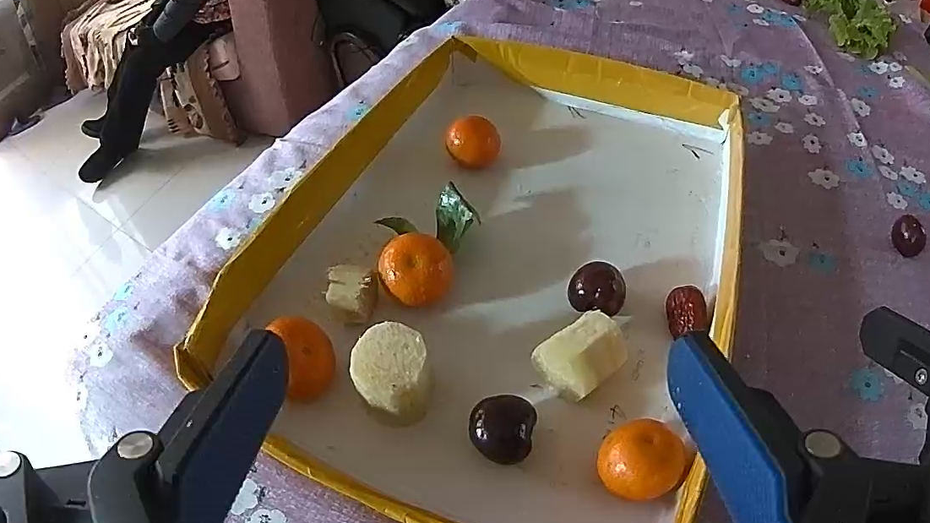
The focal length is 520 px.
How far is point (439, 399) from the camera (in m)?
0.221
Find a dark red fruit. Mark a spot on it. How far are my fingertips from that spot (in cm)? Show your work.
Where the fingertips would meet: pixel (478, 326), depth ≈ 13.1 cm
Dark red fruit: pixel (597, 284), depth ≈ 24.2 cm
Forward = object depth - fingertip depth = 24.2 - 13.1 = 11.1 cm
Right of the fingertips ≈ 5.7 cm
Down from the fingertips ≈ 1.0 cm
Distance = √(forward² + right² + down²) = √(11.1² + 5.7² + 1.0²) = 12.5 cm
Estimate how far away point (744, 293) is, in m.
0.258
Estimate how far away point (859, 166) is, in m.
0.330
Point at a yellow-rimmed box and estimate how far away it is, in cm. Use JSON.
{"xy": [620, 161], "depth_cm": 33.9}
